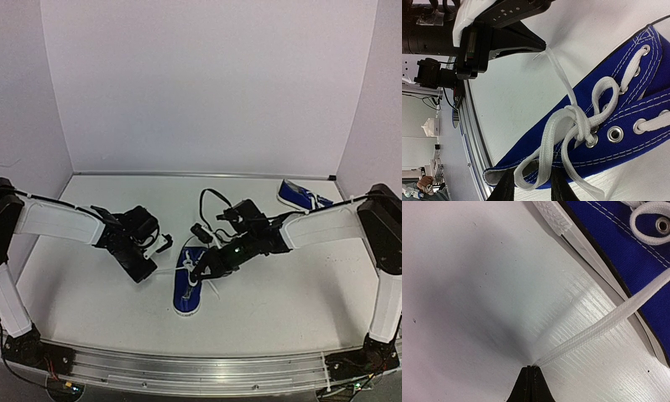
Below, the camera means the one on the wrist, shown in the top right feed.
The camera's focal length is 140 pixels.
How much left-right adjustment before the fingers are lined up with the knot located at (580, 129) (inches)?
1.1 inches right
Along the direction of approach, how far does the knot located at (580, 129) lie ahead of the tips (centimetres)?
0.8 centimetres
